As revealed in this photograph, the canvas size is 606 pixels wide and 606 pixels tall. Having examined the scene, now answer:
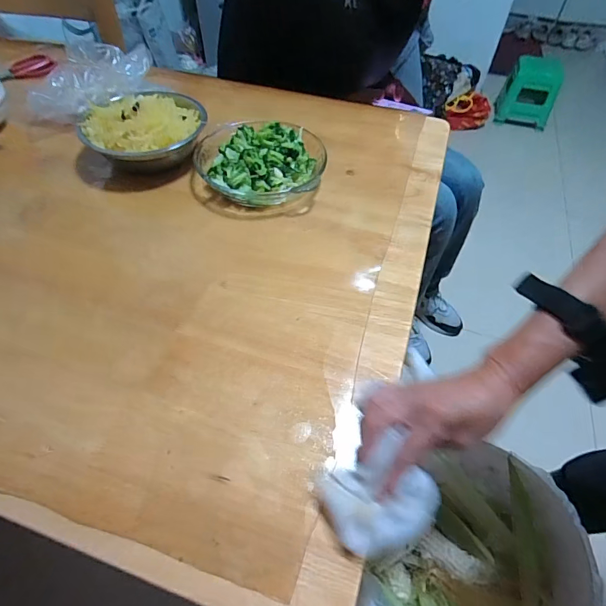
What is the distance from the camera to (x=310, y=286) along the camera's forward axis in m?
0.479

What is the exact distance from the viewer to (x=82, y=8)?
3.296 feet

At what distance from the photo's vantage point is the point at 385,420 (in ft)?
1.086

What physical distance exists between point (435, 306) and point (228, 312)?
106.4cm

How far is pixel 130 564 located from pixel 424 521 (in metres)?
0.230

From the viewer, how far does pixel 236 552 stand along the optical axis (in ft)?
1.007

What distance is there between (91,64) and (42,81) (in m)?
0.141

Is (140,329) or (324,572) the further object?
(140,329)

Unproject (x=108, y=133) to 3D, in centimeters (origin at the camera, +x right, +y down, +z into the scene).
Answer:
(-28.8, -25.1, 58.1)

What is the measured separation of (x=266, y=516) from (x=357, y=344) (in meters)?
0.189

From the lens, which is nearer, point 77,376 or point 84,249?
point 77,376

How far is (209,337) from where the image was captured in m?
0.427

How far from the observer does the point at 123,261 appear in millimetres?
487

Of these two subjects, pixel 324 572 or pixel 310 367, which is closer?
pixel 324 572

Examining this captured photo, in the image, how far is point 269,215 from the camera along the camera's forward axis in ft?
1.826

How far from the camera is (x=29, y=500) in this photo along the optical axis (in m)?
0.326

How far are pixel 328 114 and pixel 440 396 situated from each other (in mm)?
601

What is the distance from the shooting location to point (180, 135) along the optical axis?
581 millimetres

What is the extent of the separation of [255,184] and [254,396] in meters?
0.318

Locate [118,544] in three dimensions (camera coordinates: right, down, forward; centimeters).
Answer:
(-14.5, 19.0, 30.9)

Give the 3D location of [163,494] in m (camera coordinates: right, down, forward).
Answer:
(-0.116, 0.159, 0.326)

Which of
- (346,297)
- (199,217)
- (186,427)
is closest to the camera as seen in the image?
(186,427)

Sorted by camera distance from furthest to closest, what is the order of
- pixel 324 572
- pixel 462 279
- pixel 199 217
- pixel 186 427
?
pixel 462 279 → pixel 199 217 → pixel 186 427 → pixel 324 572
